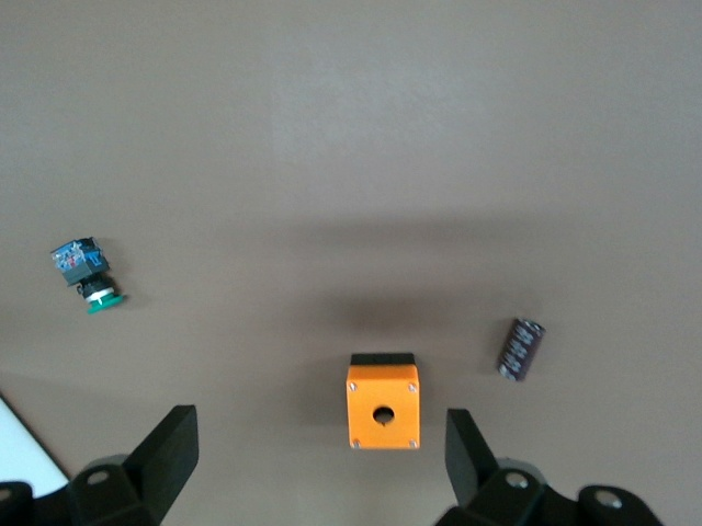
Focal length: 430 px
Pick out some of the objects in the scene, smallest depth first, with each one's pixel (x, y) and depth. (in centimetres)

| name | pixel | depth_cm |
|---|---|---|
| orange box | [383, 390] | 42.4 |
| black cylindrical capacitor | [524, 338] | 44.0 |

